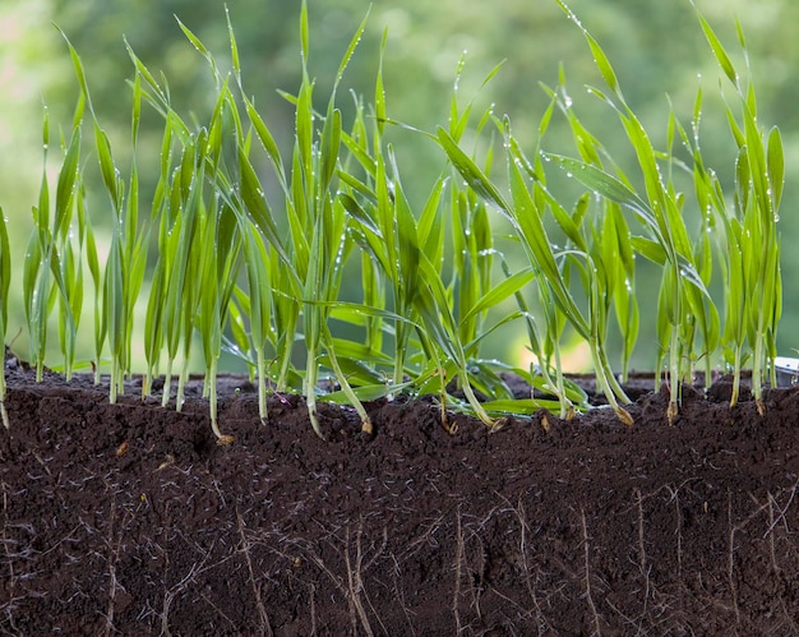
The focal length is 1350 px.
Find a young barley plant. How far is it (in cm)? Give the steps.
Pixel: (746, 225)
Opposite edges: (738, 26), (761, 412)
Apparent size = sqrt((761 - 738)^2 + (412 - 26)^2) = 387 px
Real size: about 14.5 cm
Distance from the camera = focal length * real size / apparent size = 1350 * 14.5 / 387 = 50.6 cm
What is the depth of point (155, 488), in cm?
49.8
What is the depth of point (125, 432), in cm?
50.1
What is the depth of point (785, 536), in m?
0.489
